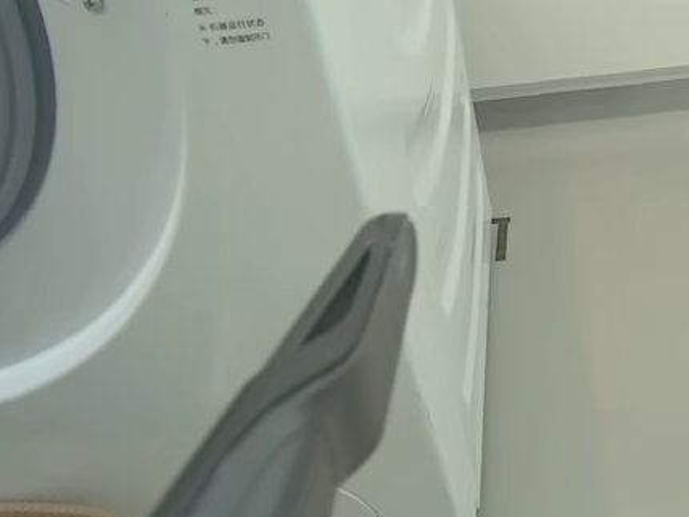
How far does the spot at pixel x=153, y=65 lie from the point of view of this shot (centimeters)? Roughly is fine. Write numbers in words. Answer: thirty-eight centimetres
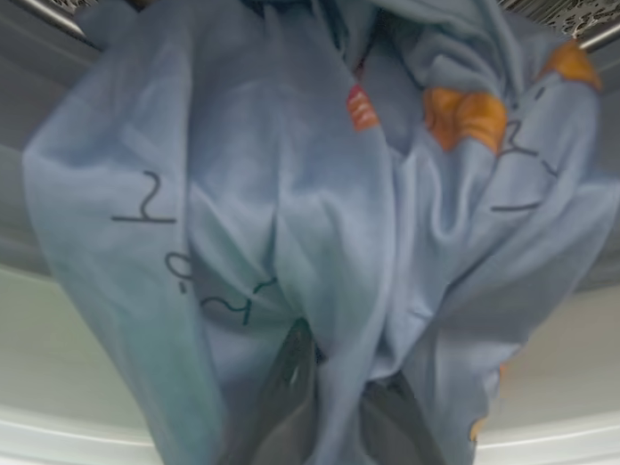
How far does the spot at pixel x=26, y=432 lie from the point of view of this shot (centimeters)? Roughly is fine. Write numbers in words. Answer: thirteen centimetres
